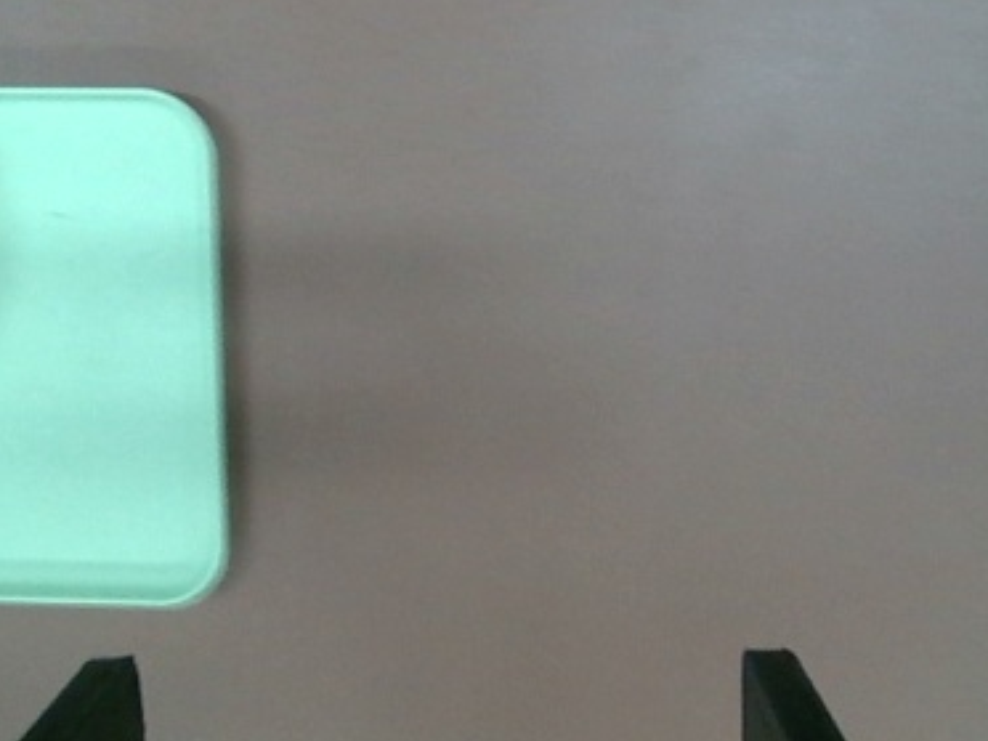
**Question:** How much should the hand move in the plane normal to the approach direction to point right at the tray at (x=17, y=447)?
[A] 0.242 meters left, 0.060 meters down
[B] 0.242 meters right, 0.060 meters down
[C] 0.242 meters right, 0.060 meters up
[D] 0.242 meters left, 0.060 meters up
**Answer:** [A]

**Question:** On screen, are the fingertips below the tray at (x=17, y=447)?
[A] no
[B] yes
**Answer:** [B]

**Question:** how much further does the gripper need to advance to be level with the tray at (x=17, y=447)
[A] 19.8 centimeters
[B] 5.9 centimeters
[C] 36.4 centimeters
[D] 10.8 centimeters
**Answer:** [C]

